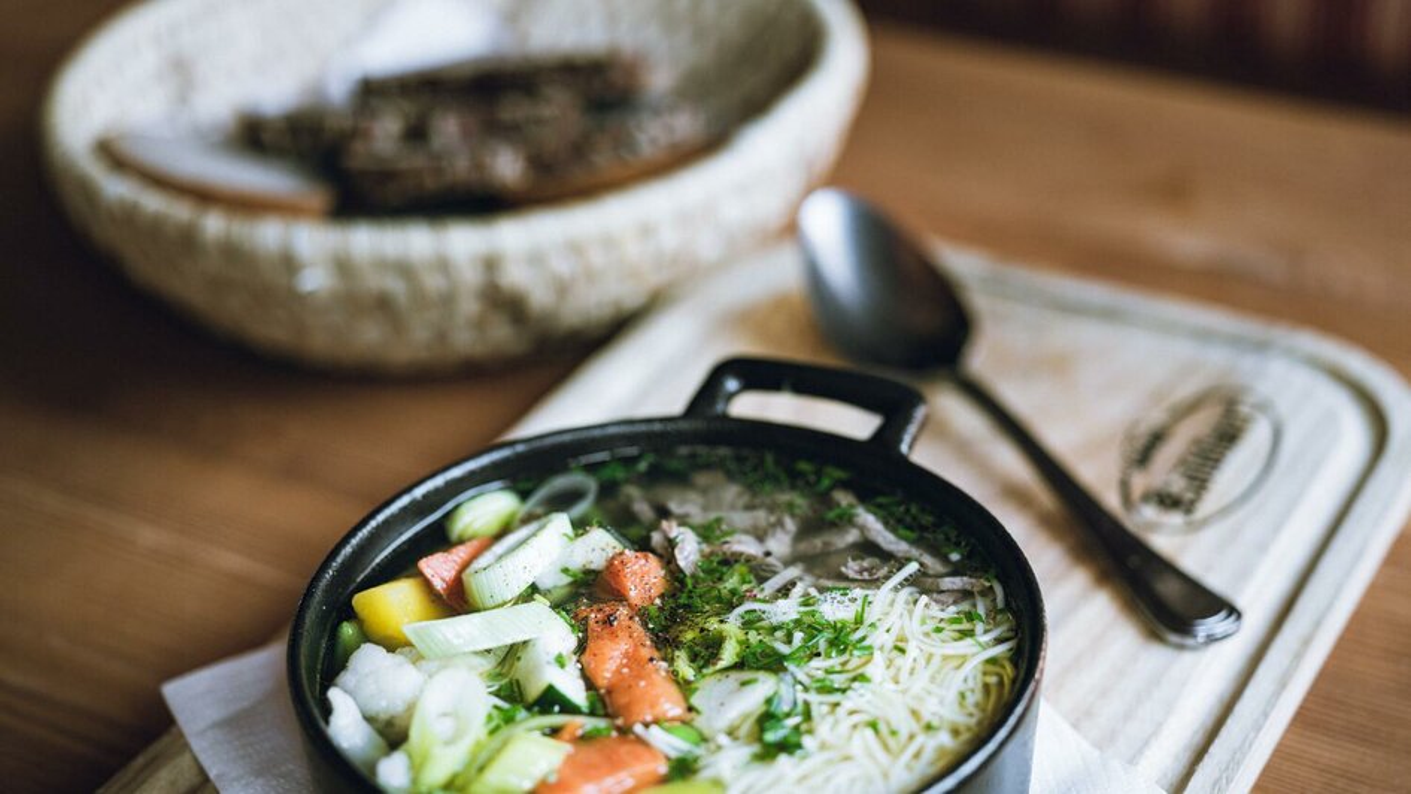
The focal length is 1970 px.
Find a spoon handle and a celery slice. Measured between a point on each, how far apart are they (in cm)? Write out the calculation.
Spoon handle: pixel (1125, 548), depth: about 48.4 cm
Celery slice: pixel (482, 630), depth: about 40.2 cm
Offset across the image: about 14.9 cm
Depth offset = 48.4 - 40.2 = 8.2 cm
Total distance = sqrt(offset across the image^2 + depth offset^2) = sqrt(14.9^2 + 8.2^2) = 17.0 cm
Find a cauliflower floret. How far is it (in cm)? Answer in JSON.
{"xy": [382, 688], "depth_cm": 38.9}
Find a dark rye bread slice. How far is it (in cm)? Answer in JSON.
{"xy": [530, 158], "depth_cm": 62.3}
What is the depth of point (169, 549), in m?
0.523
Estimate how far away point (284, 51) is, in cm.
72.2
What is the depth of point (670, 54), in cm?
75.0
